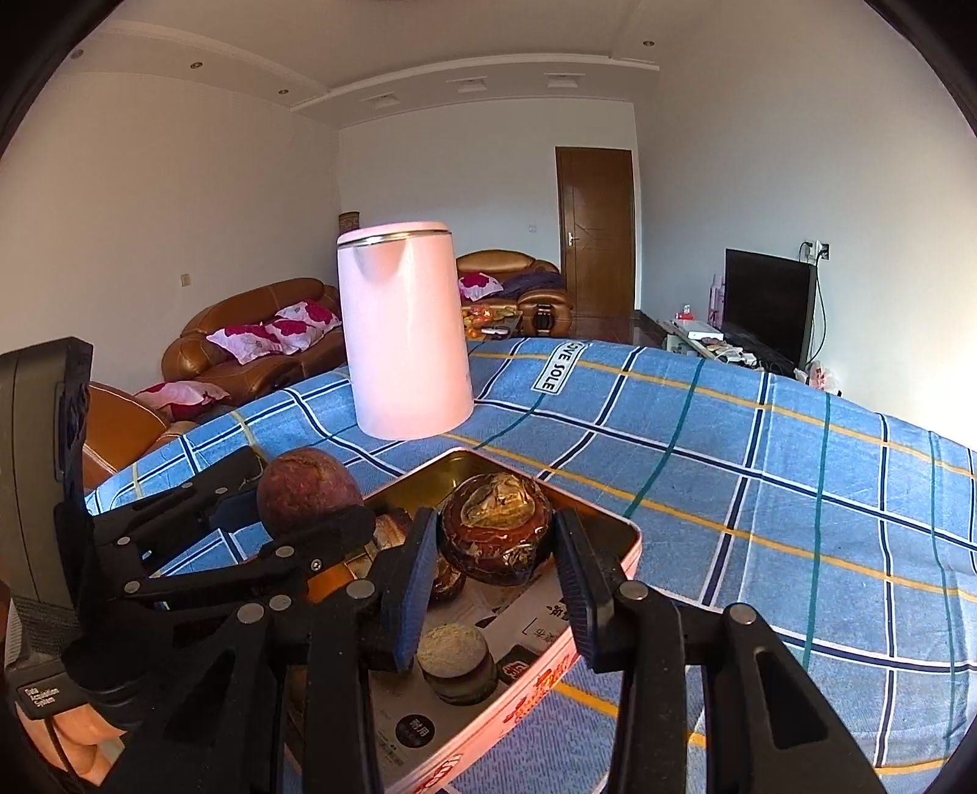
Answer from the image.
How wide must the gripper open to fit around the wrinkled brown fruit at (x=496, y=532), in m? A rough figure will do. It measures about 0.03 m.
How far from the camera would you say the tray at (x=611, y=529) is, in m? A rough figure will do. 0.20 m, roughly.
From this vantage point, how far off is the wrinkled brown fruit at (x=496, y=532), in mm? The camera is 107 mm from the wrinkled brown fruit at (x=496, y=532).
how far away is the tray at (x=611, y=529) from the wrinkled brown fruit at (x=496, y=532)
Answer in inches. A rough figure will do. It's about 5 in.
